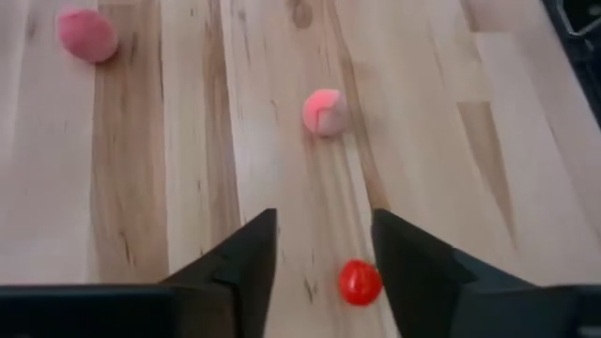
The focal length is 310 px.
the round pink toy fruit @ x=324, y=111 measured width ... 2.9 centimeters
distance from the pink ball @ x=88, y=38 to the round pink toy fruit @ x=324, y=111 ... 15.6 centimeters
